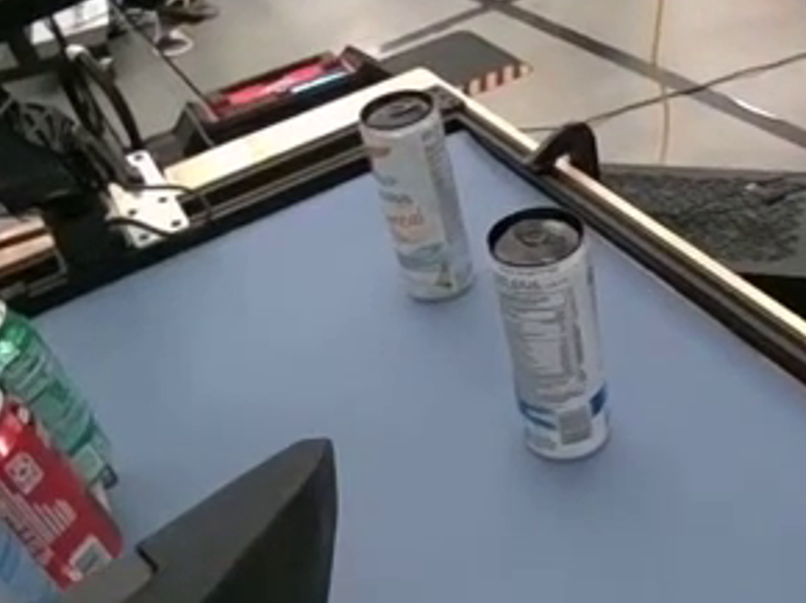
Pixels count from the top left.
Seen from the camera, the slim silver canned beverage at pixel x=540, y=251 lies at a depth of 19 in.
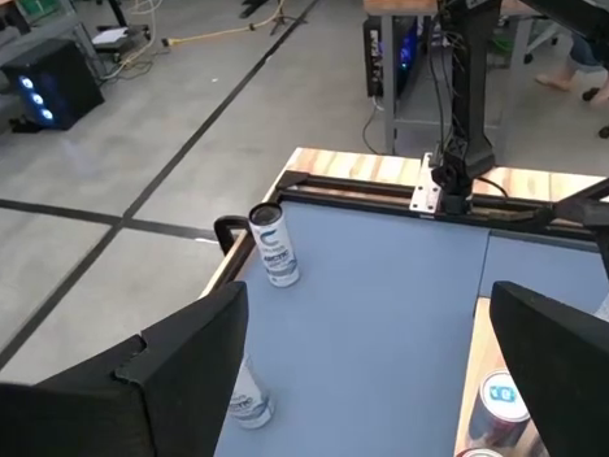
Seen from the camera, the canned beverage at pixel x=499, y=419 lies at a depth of 15 in.
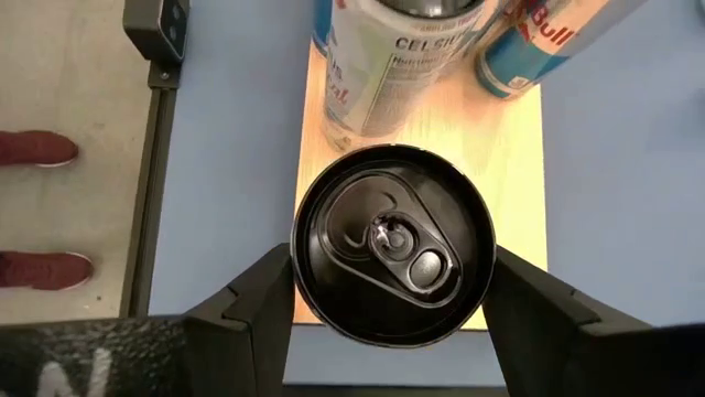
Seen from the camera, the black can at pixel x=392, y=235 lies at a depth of 4 in.
